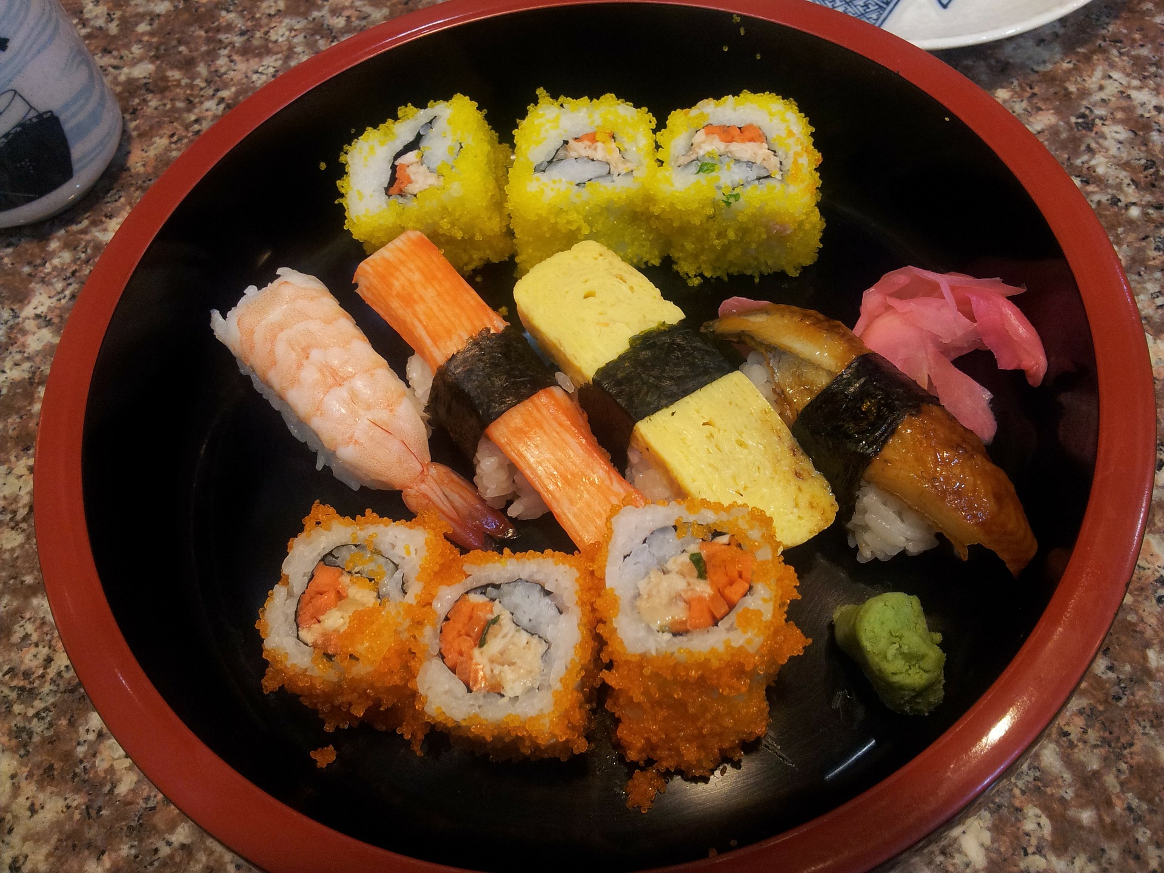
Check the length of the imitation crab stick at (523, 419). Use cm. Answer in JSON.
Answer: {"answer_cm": 8.2}
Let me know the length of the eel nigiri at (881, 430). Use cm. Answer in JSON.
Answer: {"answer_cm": 8.3}
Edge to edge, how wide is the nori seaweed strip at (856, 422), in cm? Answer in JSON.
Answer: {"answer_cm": 1.9}
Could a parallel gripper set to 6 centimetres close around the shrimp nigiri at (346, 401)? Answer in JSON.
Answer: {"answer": true}
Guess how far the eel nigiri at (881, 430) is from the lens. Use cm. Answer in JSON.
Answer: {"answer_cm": 19.4}
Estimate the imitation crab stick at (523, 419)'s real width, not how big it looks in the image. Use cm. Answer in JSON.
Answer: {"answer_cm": 2.5}
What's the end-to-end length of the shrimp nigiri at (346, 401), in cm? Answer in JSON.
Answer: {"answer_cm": 8.5}
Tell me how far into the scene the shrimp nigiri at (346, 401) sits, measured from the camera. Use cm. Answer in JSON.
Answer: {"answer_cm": 21.5}
